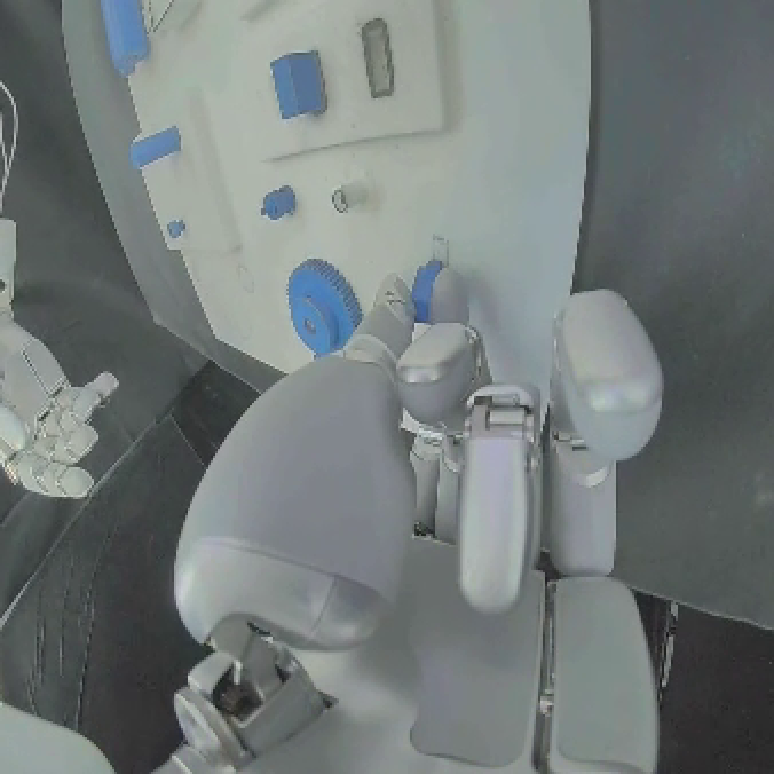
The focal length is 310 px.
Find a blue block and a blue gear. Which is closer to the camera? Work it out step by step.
Blue block: pixel (296, 79), depth ~ 10.6 cm
Blue gear: pixel (324, 305), depth ~ 18.8 cm
Depths: 10.6 < 18.8
Closer to the camera: blue block
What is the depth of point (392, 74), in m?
0.100
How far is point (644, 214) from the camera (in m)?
0.085
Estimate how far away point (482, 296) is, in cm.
13.9
